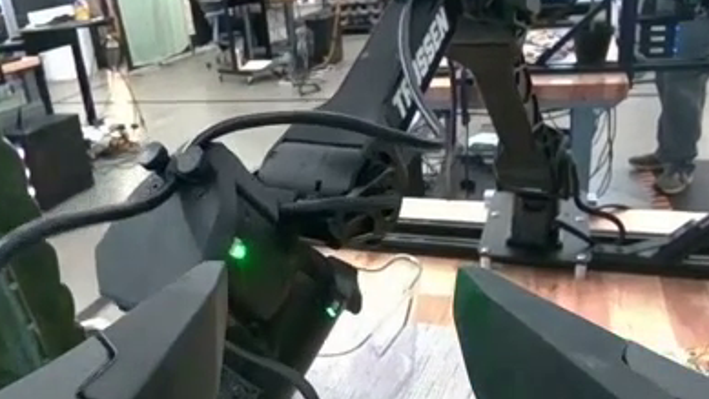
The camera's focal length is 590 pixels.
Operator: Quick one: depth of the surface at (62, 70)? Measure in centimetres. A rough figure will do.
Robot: Around 502 cm.
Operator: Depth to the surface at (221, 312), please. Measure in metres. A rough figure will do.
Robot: Around 0.10 m.
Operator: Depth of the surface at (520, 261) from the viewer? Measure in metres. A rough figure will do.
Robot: Around 0.76 m.
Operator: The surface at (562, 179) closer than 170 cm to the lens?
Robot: Yes.
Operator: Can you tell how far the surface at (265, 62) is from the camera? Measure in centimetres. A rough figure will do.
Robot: Around 641 cm.
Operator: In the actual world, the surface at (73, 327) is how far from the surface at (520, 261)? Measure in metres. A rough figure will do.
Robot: Around 0.55 m.
